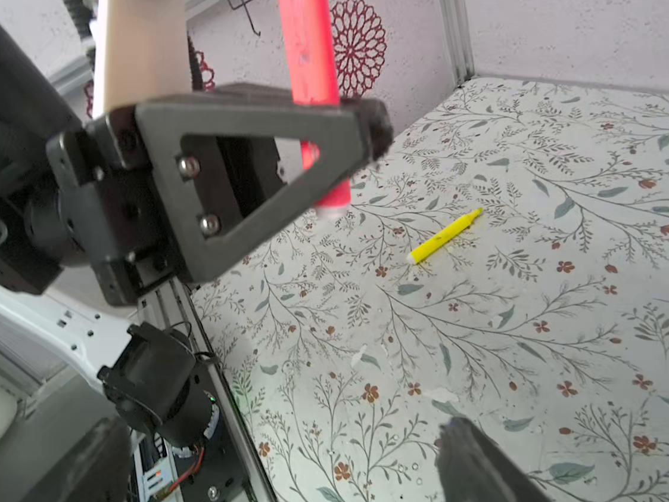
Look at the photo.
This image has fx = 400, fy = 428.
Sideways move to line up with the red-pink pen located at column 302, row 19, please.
right 0.7 cm

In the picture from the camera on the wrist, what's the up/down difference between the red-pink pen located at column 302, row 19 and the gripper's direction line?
up 8.2 cm

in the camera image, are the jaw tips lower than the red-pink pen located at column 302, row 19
yes

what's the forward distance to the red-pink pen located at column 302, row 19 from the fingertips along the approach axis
6.7 cm

